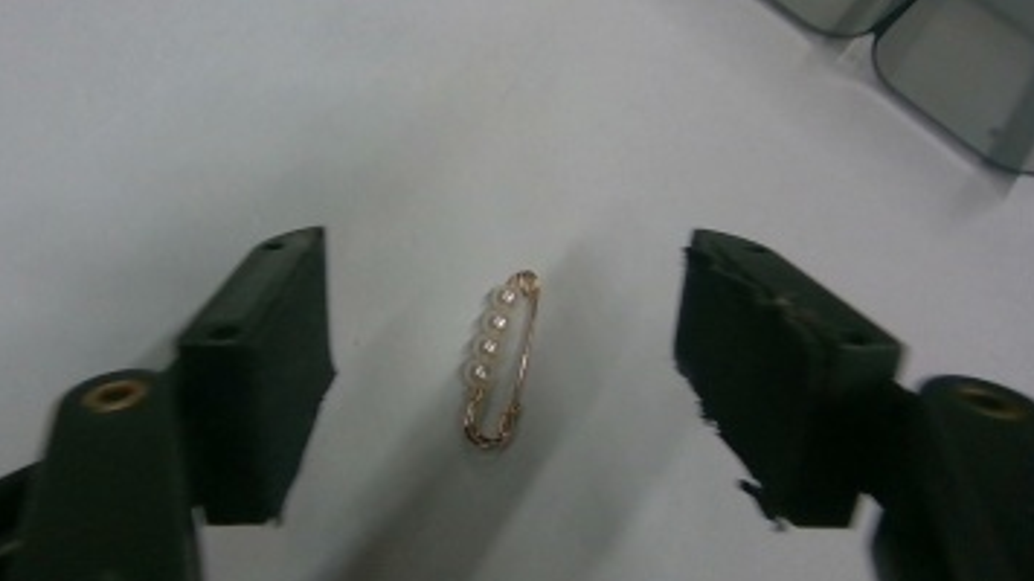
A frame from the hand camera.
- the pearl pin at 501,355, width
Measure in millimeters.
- approx. 13 millimetres
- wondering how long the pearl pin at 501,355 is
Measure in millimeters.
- approx. 36 millimetres
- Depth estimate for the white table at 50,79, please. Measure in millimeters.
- approx. 138 millimetres
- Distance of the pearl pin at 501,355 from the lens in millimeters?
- approx. 130 millimetres
